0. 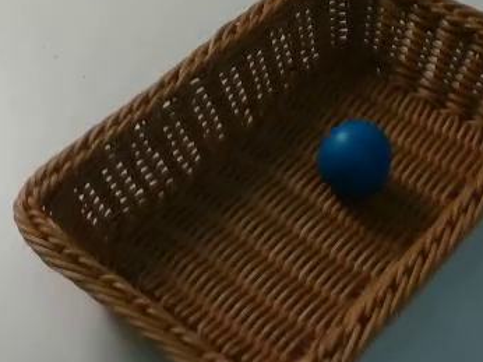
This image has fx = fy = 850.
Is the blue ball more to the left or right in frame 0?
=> right
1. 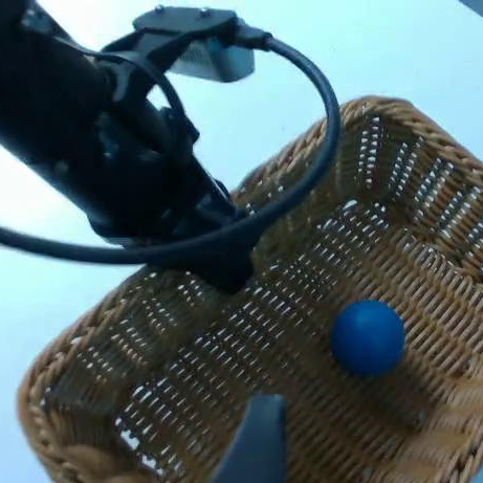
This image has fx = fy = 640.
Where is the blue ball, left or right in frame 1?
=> right
